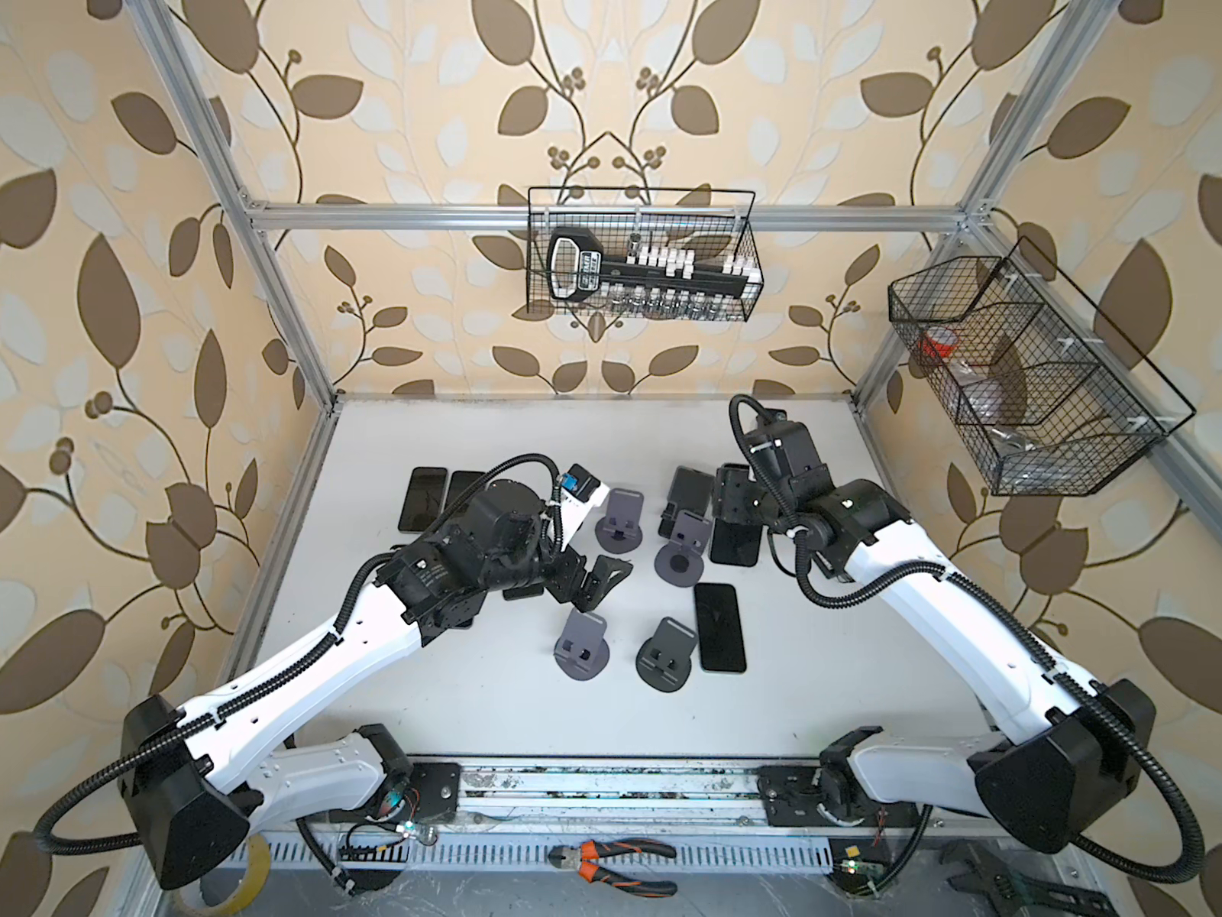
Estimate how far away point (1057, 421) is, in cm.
73.9
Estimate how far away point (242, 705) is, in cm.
41.9
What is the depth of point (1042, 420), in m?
0.76
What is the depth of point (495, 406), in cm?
122.4
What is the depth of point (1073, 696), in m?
0.41
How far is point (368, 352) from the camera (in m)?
1.18
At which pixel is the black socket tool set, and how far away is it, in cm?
(579, 268), 86.2 cm
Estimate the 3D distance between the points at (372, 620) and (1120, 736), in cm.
55.2
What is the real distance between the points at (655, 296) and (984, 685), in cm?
65.7
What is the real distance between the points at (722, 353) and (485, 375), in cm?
50.8
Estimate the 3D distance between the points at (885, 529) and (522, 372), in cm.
84.3
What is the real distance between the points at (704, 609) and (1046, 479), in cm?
47.8
